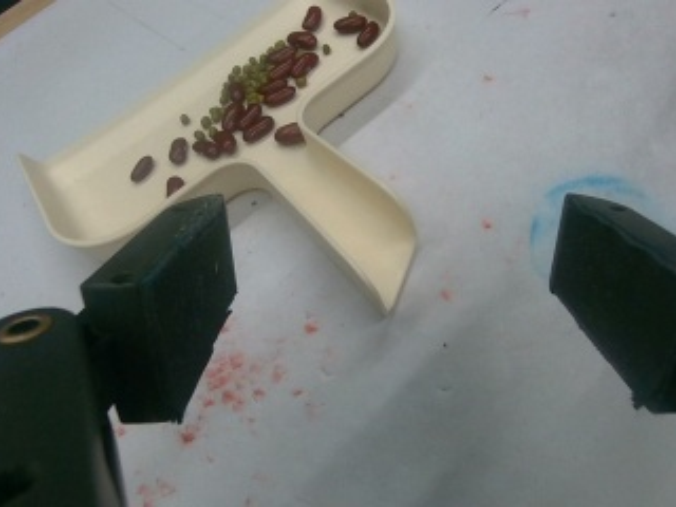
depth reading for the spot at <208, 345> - 9.7 centimetres
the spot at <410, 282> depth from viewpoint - 15.2 centimetres
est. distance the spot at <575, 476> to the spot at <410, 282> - 7.2 centimetres
